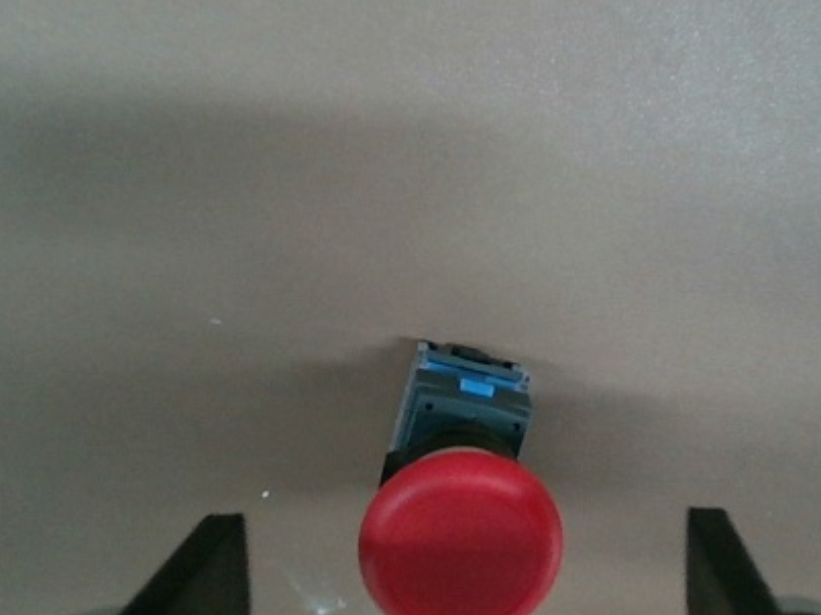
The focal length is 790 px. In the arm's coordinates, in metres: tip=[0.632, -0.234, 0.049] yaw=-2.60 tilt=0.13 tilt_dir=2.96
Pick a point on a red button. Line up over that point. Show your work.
Red button: at (463, 538)
Where the gripper would land: (470, 533)
Error right in the image ≈ -0.001 m
Error up in the image ≈ 0.010 m
Image right, in the arm's axes = (cos(yaw), sin(yaw)) = (cos(-2.60), sin(-2.60)) = (-0.857, -0.516)
Image up, in the arm's axes = (-sin(yaw), cos(yaw)) = (0.516, -0.857)
Move = error right × image right + error up × image up = -0.001 × (-0.857, -0.516) + 0.010 × (0.516, -0.857) = (0.006, -0.008) m
Goal = tip + move = (0.632, -0.234) + (0.006, -0.008) = (0.638, -0.242) m
Distance to move = √(0.006² + (-0.008)²) = 0.010 m
Lined up before the move (within 0.02 m)? 0.010 < 0.02, so yes
